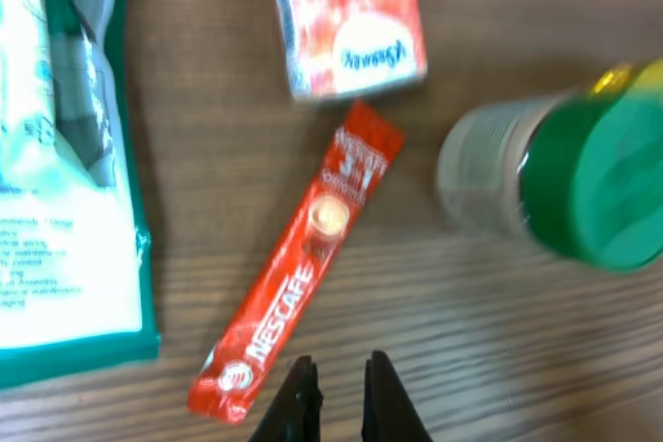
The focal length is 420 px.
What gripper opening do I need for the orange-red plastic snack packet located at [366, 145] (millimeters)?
25
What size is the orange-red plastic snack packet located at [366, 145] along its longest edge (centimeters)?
15.5
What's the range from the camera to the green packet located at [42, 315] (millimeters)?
150
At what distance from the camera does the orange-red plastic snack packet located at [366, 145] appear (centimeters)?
19.0
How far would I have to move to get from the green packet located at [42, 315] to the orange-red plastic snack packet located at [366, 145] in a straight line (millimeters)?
144
